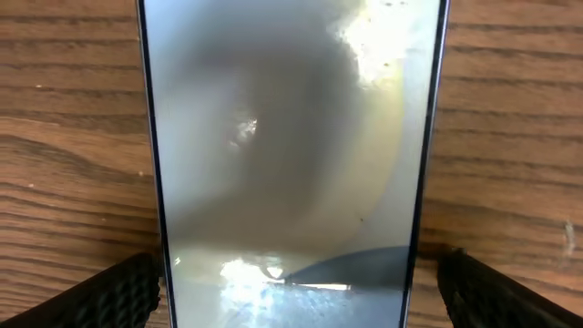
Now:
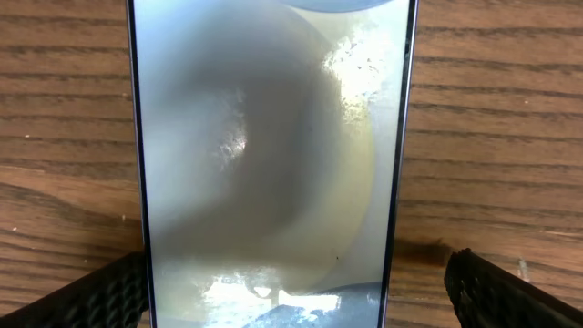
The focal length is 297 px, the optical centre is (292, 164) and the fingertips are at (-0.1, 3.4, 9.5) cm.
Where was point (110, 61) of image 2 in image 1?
[122, 1]
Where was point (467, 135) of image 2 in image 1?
[516, 83]
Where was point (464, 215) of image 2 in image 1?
[507, 173]
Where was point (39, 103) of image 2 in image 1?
[49, 50]
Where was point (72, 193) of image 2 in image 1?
[88, 148]
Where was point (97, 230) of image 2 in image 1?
[114, 187]
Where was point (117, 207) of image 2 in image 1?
[133, 163]
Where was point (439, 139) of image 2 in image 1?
[483, 88]
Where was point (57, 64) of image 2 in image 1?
[66, 5]
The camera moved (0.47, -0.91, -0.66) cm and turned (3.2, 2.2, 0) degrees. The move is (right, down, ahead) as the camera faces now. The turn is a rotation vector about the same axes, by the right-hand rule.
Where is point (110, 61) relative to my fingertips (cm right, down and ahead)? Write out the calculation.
Same point in image 1: (122, 1)
Lens distortion: small
With the camera's turn undone = (122, 1) rotated by (-3.2, -2.2, 0) degrees = (112, 19)
Parallax in y = 19 - 61 = -42 px
Pixels from centre = 19 - 164 = -145 px
Depth = (focal length · move down - pixels from centre · move ahead) / parallax = (297 · (-0.91) - (-145) · (-0.66)) / (-42) = (-270.27 - 95.7) / (-42) = -365.97 / (-42) = 8.7 cm
Right of the camera = (x - centre x) · depth / focal length = (110 - 292) · 8.7 / 297 = -5.3 cm
Down from the camera = (y - centre y) · depth / focal length = (61 - 164) · 8.7 / 297 = -3.0 cm
From the fingertips = (right, down, depth) - fingertips = (-5.3, -3.0, 8.7) - (-0.1, 3.4, 9.5) = (-5.2, -6.4, -0.8) cm
Between the fingers? no
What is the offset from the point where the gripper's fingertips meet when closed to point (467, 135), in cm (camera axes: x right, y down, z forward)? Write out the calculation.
Same point in image 1: (516, 83)
Lens distortion: small
With the camera's turn undone = (516, 83) rotated by (-3.2, -2.2, 0) degrees = (496, 103)
Parallax in y = 103 - 135 = -32 px
Pixels from centre = 103 - 164 = -61 px
Depth = (focal length · move down - pixels from centre · move ahead) / parallax = (297 · (-0.91) - (-61) · (-0.66)) / (-32) = (-270.27 - 40.26) / (-32) = -310.53 / (-32) = 9.7 cm
Right of the camera = (x - centre x) · depth / focal length = (467 - 292) · 9.7 / 297 = 5.7 cm
Down from the camera = (y - centre y) · depth / focal length = (135 - 164) · 9.7 / 297 = -0.9 cm
From the fingertips = (right, down, depth) - fingertips = (5.7, -0.9, 9.7) - (-0.1, 3.4, 9.5) = (5.8, -4.3, 0.2) cm
Between the fingers? no
